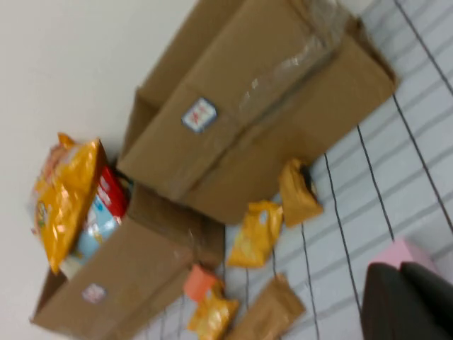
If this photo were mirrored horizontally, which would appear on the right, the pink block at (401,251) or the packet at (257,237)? the packet
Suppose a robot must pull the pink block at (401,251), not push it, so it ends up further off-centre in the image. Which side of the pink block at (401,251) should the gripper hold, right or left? right
